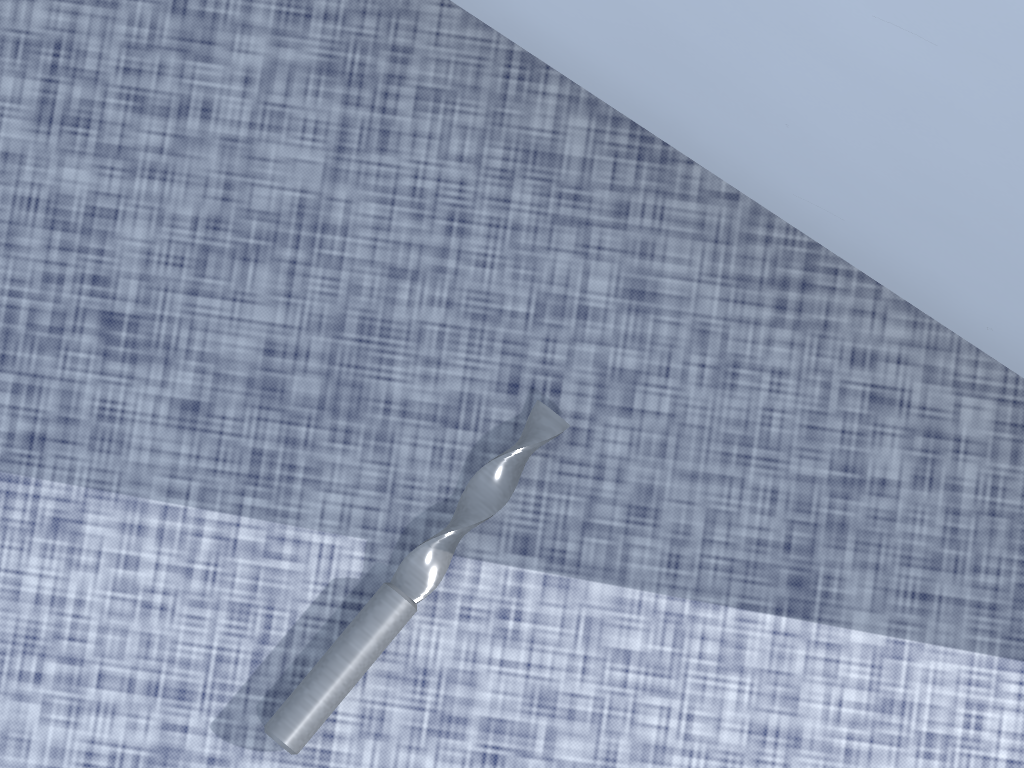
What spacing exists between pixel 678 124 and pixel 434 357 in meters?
0.07

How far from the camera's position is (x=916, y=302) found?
2.145ft

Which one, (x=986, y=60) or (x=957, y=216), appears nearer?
(x=986, y=60)

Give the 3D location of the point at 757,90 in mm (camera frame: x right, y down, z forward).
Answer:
(46, -55, 584)

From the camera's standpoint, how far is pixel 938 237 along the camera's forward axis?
59.8cm

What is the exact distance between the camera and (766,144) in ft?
2.02

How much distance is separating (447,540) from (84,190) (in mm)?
109

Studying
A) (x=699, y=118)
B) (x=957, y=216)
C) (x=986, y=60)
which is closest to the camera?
(x=986, y=60)

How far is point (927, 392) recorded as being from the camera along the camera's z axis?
2.149 feet

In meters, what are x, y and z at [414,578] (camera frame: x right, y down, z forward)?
(-0.020, 0.040, 0.642)

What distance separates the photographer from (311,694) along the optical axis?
635 mm

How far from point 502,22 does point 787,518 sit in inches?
4.77

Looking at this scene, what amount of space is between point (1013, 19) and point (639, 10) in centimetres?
13.1

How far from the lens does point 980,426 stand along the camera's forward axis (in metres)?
0.65

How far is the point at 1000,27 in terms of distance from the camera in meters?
0.47

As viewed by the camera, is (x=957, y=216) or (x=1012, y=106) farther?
(x=957, y=216)

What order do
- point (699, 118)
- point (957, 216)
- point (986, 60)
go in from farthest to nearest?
point (699, 118) > point (957, 216) > point (986, 60)

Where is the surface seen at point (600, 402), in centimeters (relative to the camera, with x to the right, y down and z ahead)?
(1.9, 0.4, 65.4)

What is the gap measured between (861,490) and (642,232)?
0.07 meters

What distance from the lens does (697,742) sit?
64.3cm

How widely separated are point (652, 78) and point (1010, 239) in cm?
9.0

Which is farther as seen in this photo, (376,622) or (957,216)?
(376,622)

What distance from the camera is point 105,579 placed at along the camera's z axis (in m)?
0.65
